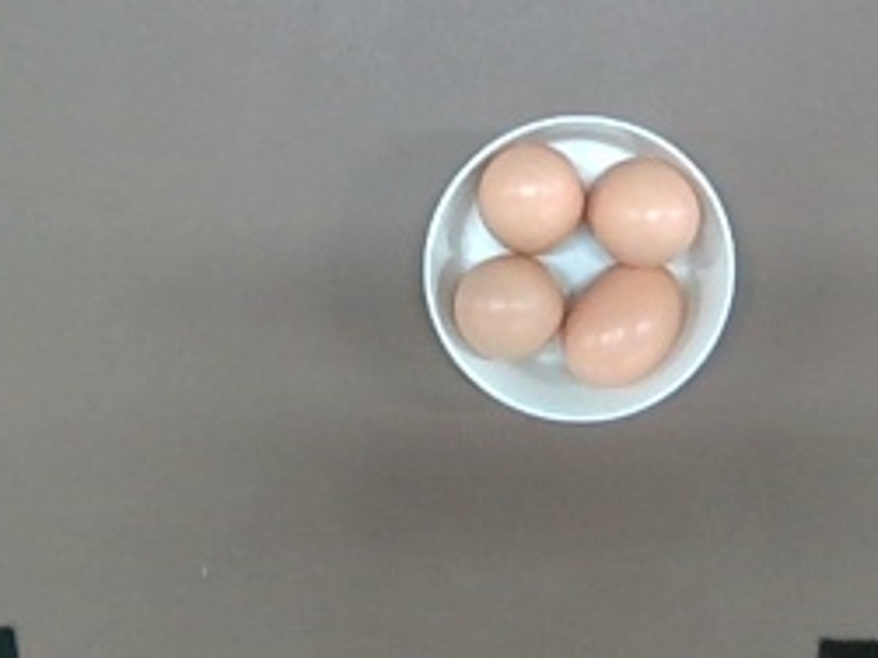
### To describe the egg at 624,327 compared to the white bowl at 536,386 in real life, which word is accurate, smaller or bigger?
smaller

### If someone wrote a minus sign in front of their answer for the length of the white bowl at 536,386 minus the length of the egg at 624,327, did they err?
yes

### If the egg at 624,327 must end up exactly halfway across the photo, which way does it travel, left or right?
left

